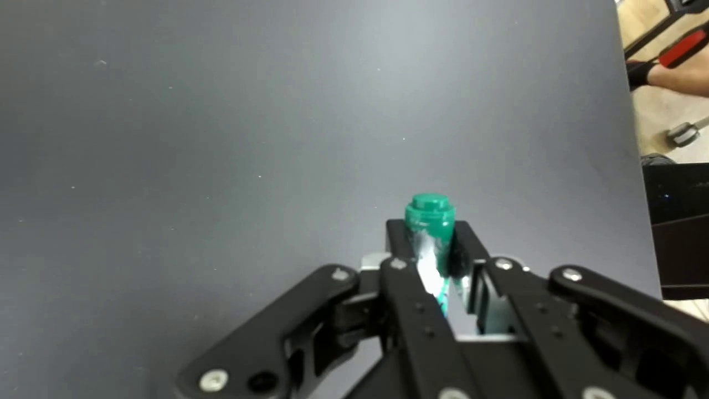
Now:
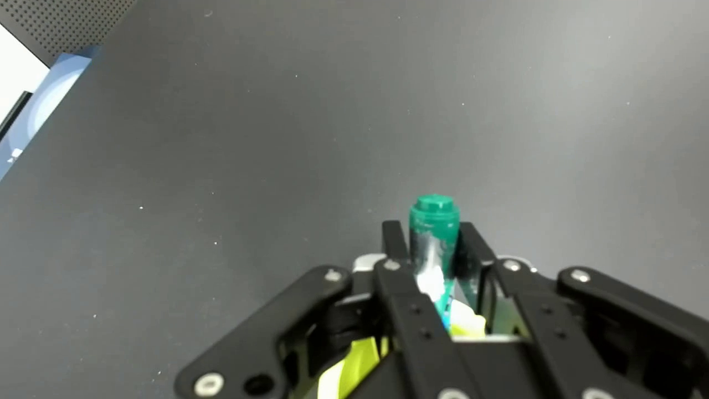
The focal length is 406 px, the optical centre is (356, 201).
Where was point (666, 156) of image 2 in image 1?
[441, 187]
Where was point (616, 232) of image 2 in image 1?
hidden
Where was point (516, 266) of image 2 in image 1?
on the gripper
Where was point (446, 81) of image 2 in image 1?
[240, 156]
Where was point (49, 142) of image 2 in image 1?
out of view
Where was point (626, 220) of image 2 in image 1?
hidden
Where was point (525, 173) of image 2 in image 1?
[332, 236]
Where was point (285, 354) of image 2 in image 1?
on the gripper
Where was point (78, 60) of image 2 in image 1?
out of view
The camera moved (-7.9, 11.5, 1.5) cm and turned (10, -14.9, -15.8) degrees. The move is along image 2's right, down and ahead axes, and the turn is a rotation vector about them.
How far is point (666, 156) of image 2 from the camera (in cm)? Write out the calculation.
In image 1: (441, 187)
Lens distortion: small
Corrected for the turn = (441, 187) rotated by (-10, 14.9, 15.8) degrees = (552, 302)
Shift in y = 302 - 156 = 146 px
Pixels from centre = 302 - 201 = 101 px
Depth = (focal length * move down - pixels from centre * move ahead) / shift = (406 * 11.5 - 101 * 1.5) / 146 = (4669 - 151.5) / 146 = 4517.5 / 146 = 30.9 cm
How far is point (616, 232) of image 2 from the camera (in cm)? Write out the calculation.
In image 1: hidden, so can't triangulate
Estimated depth ≈ 28.8 cm
